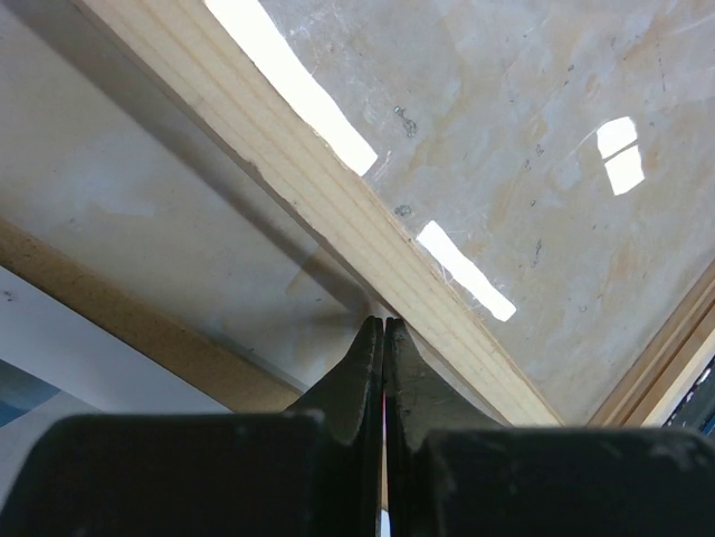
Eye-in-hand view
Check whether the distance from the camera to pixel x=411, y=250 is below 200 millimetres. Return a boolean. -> true
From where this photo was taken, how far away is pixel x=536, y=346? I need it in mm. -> approx. 205 millimetres
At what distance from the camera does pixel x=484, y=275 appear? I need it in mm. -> approx. 171 millimetres
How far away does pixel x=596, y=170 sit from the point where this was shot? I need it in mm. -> approx. 182 millimetres
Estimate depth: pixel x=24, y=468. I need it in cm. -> approx. 3.4 centimetres
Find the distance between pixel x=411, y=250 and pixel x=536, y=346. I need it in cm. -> approx. 9.8 centimetres
